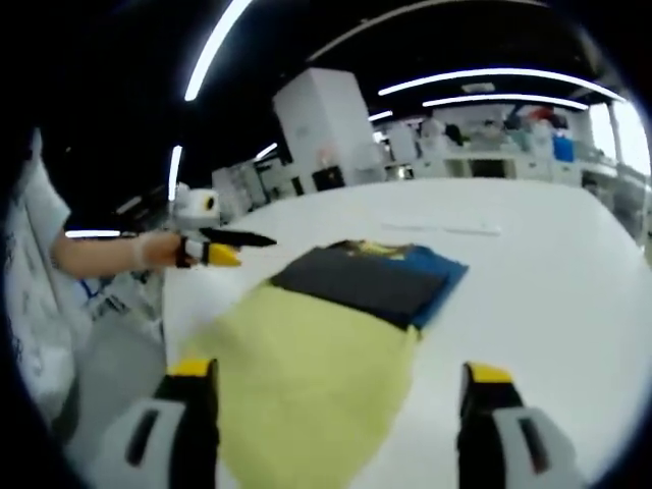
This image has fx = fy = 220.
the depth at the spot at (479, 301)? Approximately 0.7 feet.
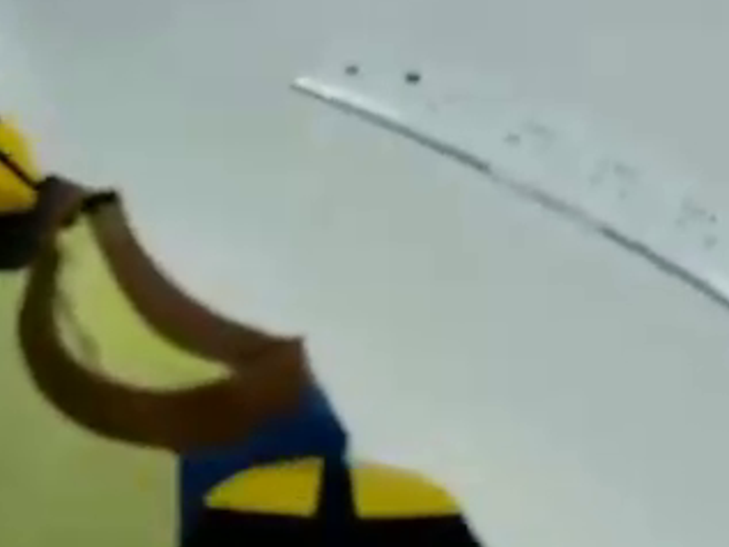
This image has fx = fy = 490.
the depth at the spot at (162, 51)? Approximately 1.0 feet.
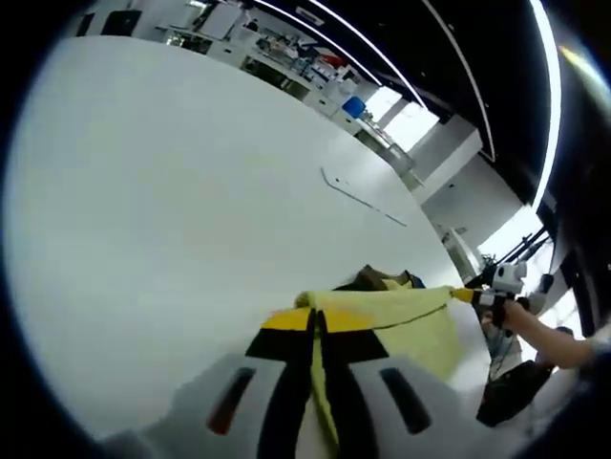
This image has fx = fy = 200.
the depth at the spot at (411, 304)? Approximately 0.8 feet.
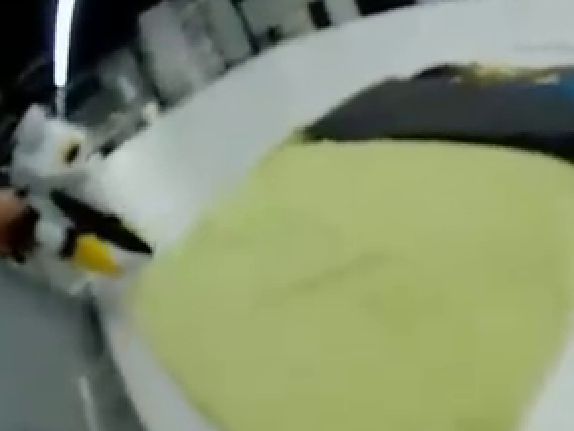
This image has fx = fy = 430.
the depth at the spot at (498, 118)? Approximately 1.0 feet.
